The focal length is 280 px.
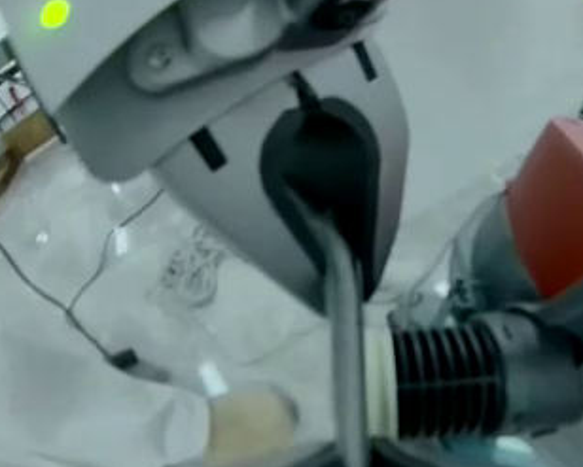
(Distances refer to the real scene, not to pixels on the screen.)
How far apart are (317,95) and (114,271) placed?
0.865 m

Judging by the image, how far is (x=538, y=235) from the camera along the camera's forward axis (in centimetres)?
11.4

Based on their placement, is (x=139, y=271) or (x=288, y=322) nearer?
(x=288, y=322)

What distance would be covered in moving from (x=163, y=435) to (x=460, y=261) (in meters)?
0.443

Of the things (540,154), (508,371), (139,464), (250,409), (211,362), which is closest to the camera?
(508,371)

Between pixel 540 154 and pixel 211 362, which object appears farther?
pixel 211 362

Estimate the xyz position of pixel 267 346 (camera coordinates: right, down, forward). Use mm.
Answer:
(-52, 214, 522)

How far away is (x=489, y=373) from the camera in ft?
0.264

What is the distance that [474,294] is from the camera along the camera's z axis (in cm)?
15.5

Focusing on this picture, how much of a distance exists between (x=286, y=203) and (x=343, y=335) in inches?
2.03

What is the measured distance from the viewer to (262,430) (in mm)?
371

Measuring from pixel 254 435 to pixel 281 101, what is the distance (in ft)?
1.441

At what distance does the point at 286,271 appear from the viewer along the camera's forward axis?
109 mm

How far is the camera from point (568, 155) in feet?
0.339

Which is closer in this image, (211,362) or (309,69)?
(309,69)

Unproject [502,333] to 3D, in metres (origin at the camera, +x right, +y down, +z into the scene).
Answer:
(0.082, 0.037, 0.086)

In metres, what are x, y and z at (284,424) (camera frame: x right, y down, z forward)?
(-0.023, 0.291, 0.380)

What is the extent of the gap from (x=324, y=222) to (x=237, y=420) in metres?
0.397

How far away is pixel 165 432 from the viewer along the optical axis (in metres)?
0.345

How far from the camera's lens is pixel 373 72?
102 mm

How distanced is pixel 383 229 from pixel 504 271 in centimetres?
8.8

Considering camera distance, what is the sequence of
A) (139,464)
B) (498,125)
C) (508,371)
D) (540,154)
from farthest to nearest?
(498,125) > (139,464) > (540,154) > (508,371)

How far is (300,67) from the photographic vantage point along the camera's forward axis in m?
0.088
